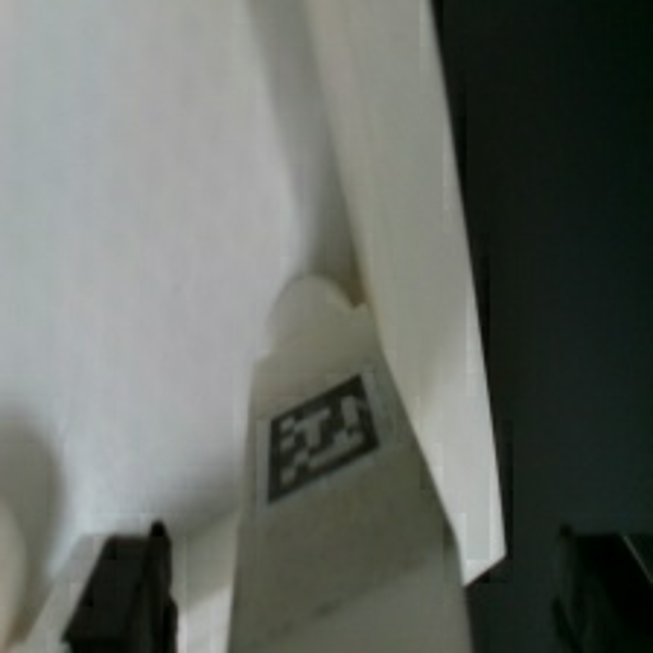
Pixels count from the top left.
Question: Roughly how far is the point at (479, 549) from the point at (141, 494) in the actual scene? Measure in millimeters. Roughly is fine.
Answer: 105 mm

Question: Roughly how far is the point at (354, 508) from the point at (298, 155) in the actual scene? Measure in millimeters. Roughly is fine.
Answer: 79 mm

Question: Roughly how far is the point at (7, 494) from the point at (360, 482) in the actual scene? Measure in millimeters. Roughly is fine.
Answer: 122 mm

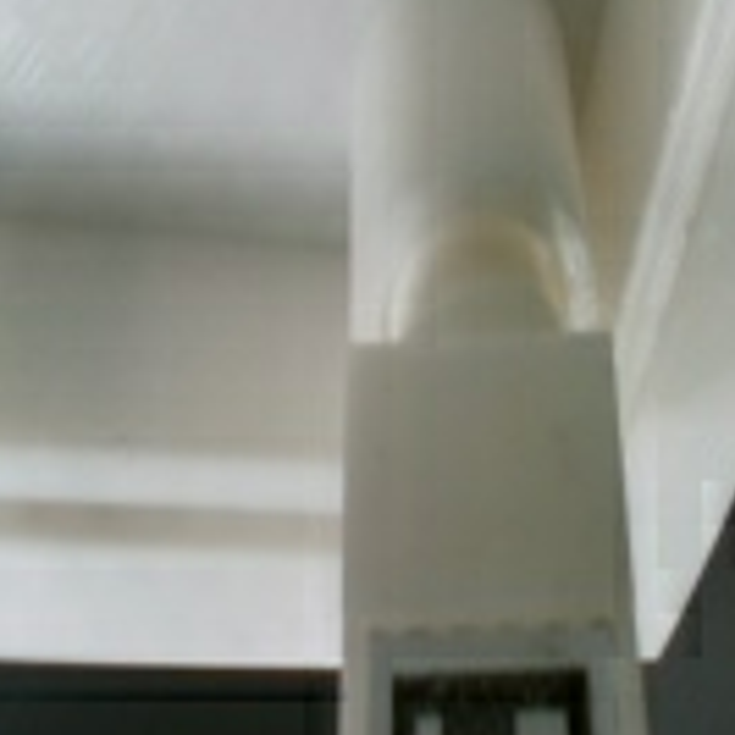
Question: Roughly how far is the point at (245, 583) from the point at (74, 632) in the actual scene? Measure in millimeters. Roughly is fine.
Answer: 28 mm

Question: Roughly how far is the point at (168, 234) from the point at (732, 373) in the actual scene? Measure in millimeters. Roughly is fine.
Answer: 84 mm

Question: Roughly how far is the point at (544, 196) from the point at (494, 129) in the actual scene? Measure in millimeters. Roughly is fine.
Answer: 7 mm

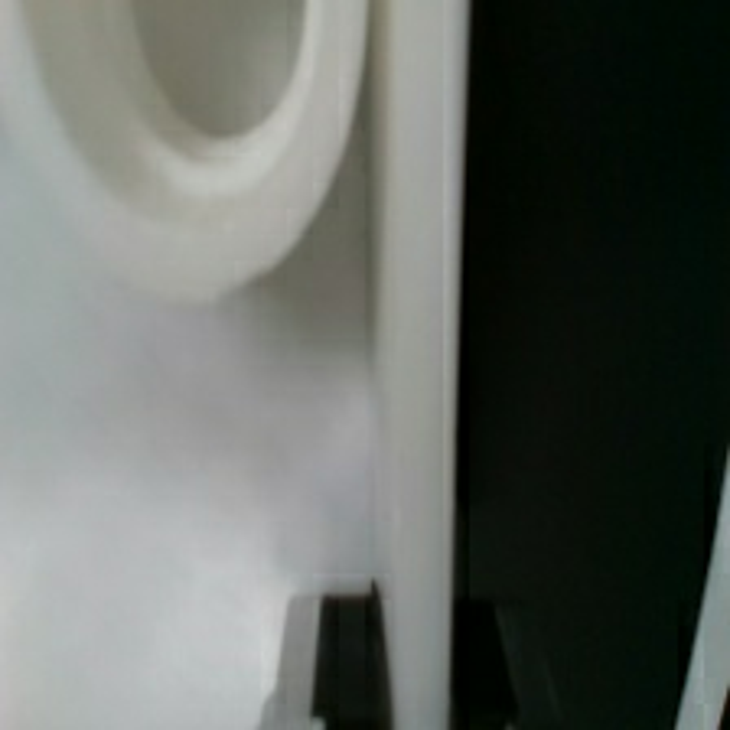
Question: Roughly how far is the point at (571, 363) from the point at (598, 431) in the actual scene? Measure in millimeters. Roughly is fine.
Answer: 10 mm

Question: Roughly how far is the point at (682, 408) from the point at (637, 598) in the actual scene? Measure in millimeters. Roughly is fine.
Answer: 25 mm

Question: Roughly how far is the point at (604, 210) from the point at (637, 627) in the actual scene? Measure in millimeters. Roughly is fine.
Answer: 54 mm

